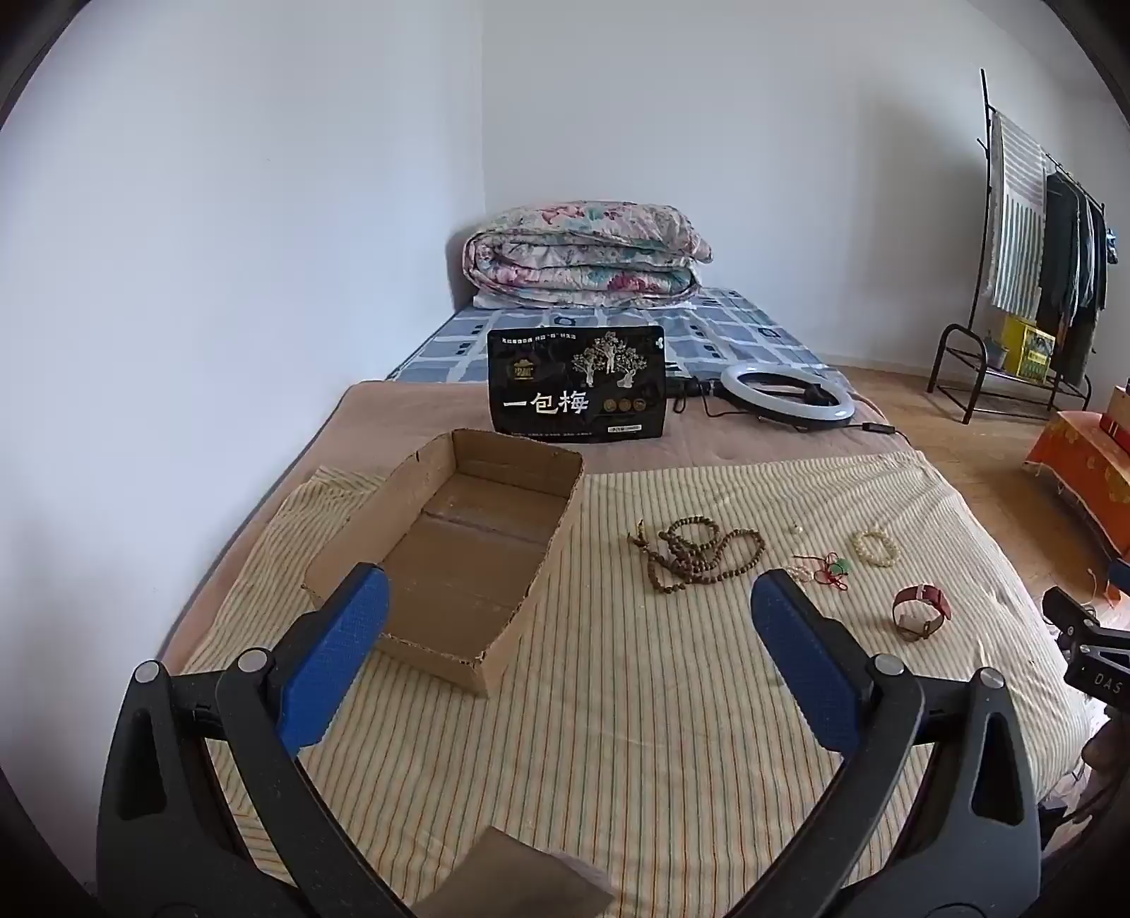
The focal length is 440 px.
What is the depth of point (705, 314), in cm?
126.8
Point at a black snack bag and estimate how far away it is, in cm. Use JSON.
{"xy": [574, 383], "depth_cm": 57.5}
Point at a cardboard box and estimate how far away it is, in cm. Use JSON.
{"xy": [468, 524], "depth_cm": 43.5}
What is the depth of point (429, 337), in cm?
109.5
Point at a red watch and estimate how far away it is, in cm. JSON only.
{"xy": [927, 594], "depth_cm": 27.1}
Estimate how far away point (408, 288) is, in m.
0.939
